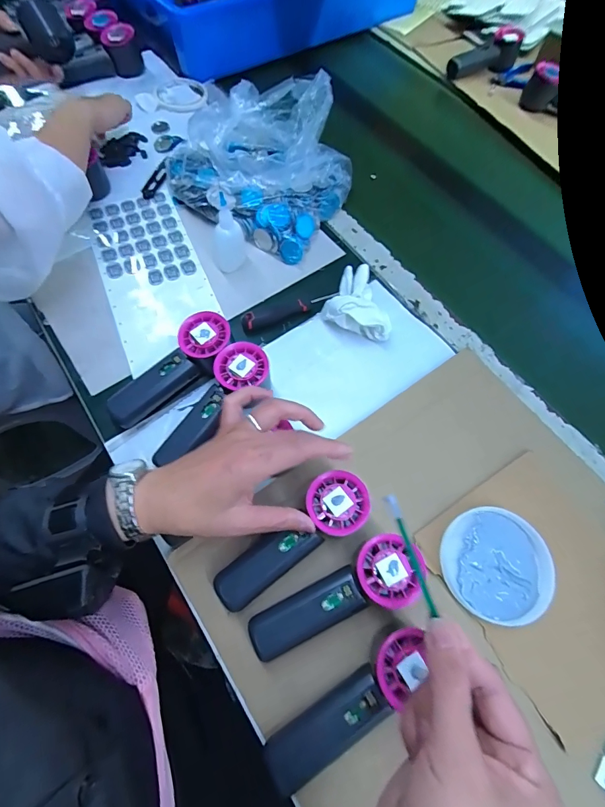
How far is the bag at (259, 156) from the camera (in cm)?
53.7
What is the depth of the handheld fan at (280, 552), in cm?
35.1
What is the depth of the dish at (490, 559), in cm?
36.4
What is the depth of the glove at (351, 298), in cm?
47.7
